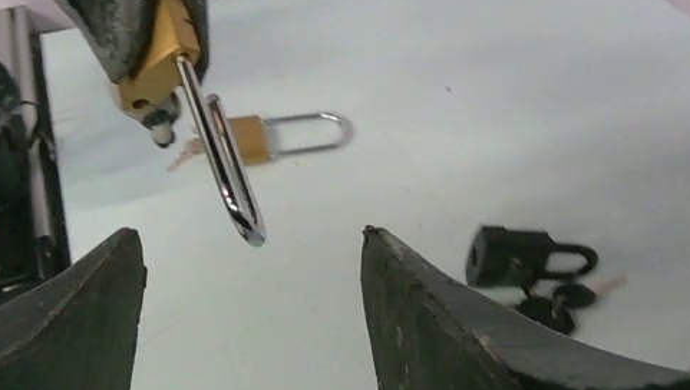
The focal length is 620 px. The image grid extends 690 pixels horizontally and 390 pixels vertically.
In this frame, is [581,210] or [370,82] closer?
[581,210]

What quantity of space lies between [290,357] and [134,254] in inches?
13.16

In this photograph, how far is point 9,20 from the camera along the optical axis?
682 mm

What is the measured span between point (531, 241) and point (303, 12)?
0.401 m

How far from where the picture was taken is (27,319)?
0.083 m

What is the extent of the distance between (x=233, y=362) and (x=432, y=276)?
356 mm

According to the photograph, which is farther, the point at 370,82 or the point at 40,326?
the point at 370,82

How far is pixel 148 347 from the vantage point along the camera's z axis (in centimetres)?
44.1

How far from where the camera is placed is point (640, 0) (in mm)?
761

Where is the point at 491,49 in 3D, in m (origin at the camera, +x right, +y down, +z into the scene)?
(0.155, -0.158, 0.689)

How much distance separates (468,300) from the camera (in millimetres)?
103

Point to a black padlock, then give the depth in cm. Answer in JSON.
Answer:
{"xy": [520, 248], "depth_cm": 45.7}

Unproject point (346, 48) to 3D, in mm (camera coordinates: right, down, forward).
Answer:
(0, -161, 678)

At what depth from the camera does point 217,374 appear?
1.420 feet

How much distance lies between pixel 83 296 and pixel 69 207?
46.9 cm

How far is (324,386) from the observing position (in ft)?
1.426

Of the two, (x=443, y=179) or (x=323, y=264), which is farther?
(x=443, y=179)

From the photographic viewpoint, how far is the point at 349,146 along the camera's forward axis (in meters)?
0.582
